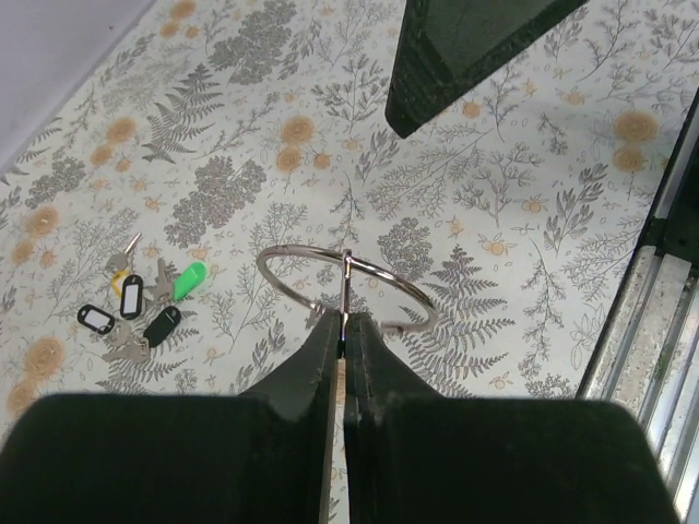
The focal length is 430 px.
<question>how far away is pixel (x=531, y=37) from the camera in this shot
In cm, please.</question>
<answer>8.8 cm</answer>
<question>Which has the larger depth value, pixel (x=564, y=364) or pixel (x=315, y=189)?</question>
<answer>pixel (x=315, y=189)</answer>
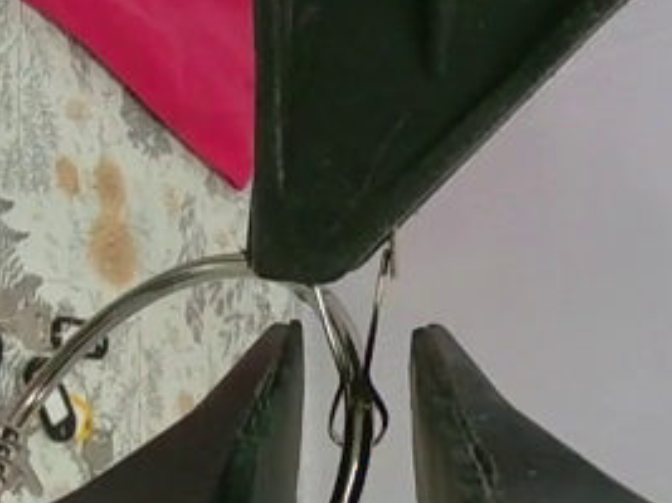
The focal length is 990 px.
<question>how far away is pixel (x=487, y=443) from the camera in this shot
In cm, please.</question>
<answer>9.5 cm</answer>
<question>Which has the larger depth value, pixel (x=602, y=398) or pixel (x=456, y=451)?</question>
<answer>pixel (x=602, y=398)</answer>
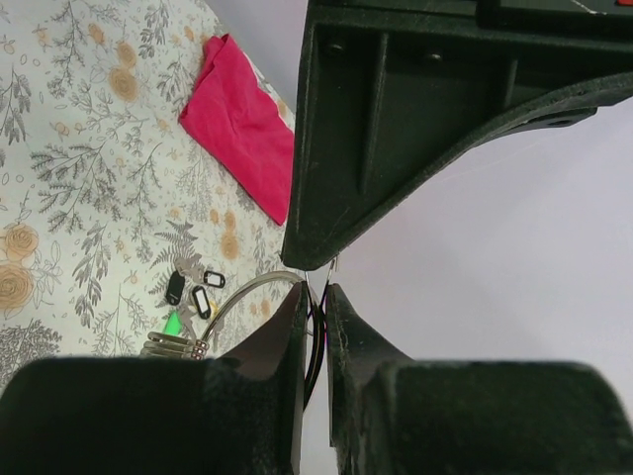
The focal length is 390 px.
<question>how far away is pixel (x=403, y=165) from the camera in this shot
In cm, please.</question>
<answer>12.6 cm</answer>
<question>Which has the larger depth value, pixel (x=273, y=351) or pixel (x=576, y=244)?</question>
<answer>pixel (x=576, y=244)</answer>
